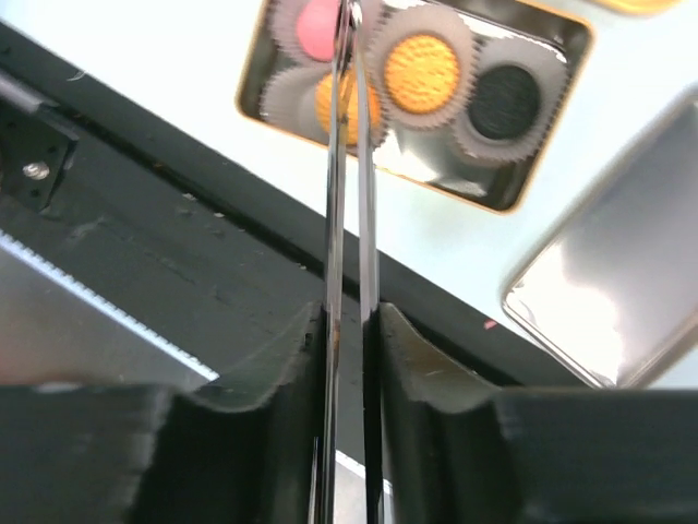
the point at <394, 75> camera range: 27.7 cm.
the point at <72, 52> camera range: 33.3 cm.
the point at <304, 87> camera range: 27.7 cm.
